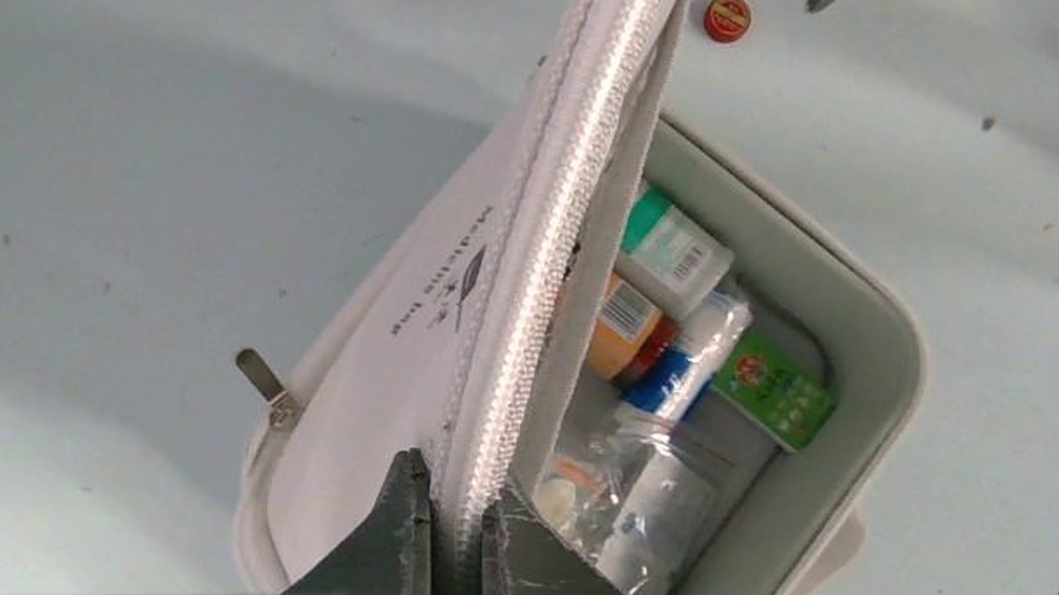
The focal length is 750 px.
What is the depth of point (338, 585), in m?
0.083
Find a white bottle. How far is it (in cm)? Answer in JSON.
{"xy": [673, 262], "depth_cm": 37.1}
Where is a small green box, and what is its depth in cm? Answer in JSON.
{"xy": [760, 382], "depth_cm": 38.4}
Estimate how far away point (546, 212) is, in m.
0.111
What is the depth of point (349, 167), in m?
0.412
